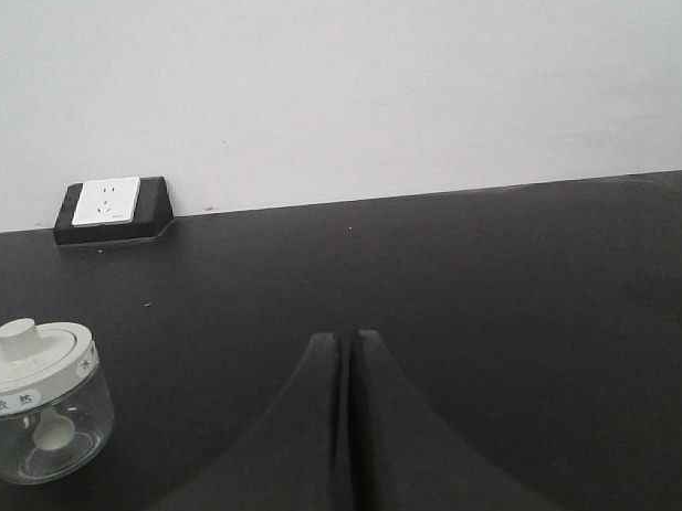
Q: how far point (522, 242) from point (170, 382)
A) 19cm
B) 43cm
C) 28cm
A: B
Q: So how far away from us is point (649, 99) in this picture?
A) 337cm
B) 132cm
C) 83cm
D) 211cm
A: C
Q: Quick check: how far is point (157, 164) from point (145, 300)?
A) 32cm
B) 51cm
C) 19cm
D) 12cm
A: A
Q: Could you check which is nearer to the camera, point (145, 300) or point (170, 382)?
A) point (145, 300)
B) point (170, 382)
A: B
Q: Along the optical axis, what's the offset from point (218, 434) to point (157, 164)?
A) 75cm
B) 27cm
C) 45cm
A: C
